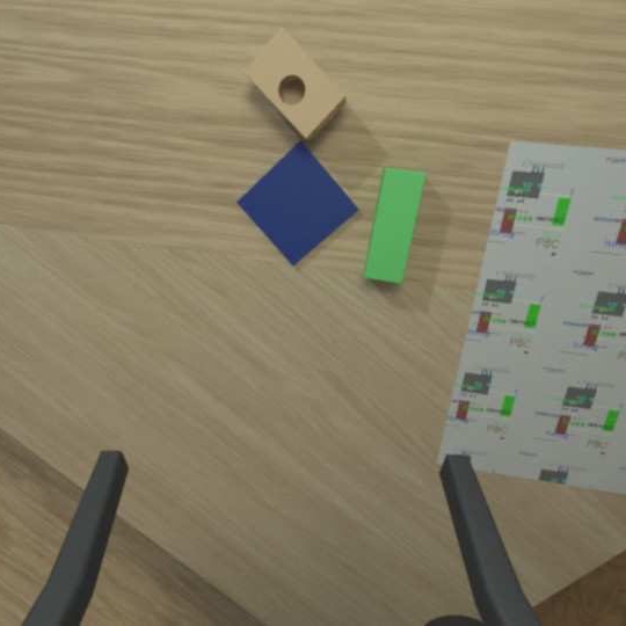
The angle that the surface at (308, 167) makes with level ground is 0°.
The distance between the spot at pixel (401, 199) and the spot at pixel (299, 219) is 9 cm.
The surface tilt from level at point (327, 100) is 0°.
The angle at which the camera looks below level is 71°.
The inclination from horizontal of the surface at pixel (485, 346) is 0°.
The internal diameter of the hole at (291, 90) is 2 cm.
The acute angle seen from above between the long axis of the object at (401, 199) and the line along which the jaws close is 83°.
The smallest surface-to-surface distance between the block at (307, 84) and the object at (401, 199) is 6 cm.
